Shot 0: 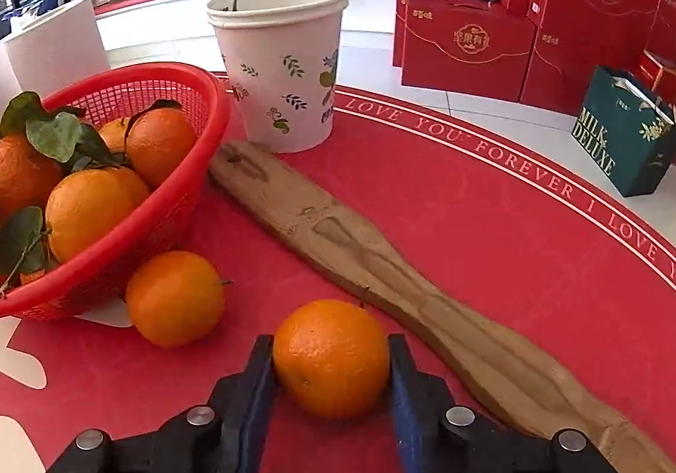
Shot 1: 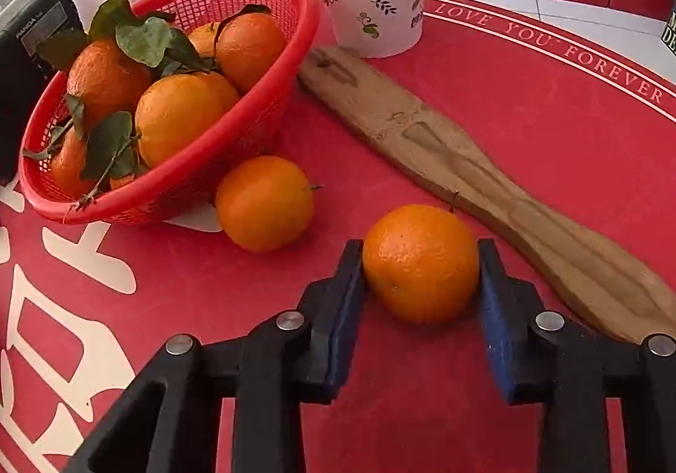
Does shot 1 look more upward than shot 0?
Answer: no
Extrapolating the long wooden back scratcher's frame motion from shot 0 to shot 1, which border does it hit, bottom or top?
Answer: top
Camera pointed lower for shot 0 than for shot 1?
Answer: no
